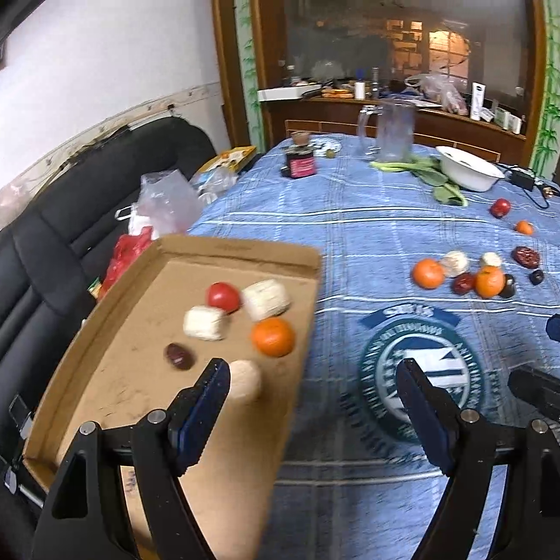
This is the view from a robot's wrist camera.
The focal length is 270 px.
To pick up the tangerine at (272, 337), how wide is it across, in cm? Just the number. 3.5
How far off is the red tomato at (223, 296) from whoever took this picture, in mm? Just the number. 228
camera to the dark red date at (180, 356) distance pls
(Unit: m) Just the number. 0.188
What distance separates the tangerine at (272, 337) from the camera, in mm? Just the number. 199
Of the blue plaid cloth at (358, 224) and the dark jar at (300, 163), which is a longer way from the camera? dark jar
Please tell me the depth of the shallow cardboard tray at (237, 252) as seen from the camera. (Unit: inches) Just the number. 10.8
